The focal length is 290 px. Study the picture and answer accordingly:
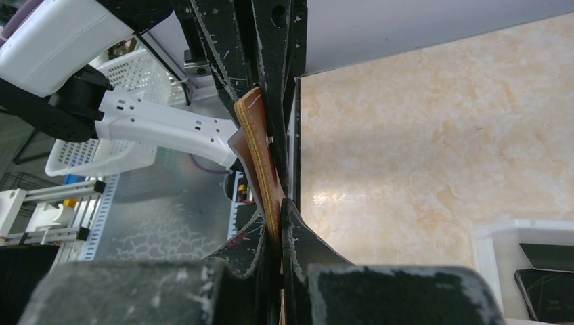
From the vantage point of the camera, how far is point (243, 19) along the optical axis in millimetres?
138

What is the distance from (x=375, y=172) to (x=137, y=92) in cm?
61.6

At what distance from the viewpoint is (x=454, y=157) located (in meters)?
0.48

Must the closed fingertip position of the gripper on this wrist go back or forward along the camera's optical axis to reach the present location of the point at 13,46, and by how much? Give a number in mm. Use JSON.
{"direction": "forward", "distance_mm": 123}

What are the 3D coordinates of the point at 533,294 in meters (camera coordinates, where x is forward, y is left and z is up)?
(0.349, -0.298, -0.157)

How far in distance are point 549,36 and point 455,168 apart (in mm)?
308

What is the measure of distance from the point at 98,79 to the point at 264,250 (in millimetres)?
389

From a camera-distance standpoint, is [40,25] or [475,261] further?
[475,261]

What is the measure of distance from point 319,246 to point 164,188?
653 millimetres

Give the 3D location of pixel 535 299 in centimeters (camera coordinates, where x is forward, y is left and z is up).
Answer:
(34.7, -29.8, -16.2)

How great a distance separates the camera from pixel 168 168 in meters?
0.69

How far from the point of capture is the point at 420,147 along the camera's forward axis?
51.1 centimetres

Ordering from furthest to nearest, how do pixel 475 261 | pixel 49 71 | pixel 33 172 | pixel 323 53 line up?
pixel 33 172 > pixel 323 53 > pixel 475 261 > pixel 49 71

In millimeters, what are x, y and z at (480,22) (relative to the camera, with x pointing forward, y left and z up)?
(592, -397, 290)

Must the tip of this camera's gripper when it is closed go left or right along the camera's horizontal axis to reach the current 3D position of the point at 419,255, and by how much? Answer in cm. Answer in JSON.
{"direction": "right", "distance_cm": 20.3}

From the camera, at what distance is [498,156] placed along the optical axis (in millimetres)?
461

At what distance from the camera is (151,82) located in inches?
28.54

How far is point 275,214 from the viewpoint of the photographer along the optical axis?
0.11 m

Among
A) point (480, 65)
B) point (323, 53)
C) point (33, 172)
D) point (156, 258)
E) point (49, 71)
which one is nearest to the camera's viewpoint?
point (49, 71)

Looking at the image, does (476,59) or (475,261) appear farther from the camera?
(476,59)

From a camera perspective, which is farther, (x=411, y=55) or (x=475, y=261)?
(x=411, y=55)

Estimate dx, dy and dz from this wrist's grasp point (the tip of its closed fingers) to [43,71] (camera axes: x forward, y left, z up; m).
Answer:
(0.146, 0.245, 0.116)

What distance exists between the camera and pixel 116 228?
0.67 meters

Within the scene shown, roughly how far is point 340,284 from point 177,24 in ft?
2.36

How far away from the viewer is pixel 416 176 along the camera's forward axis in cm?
49.1

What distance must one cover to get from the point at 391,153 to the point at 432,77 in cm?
18.1

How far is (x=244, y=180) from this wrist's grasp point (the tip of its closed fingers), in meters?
0.46
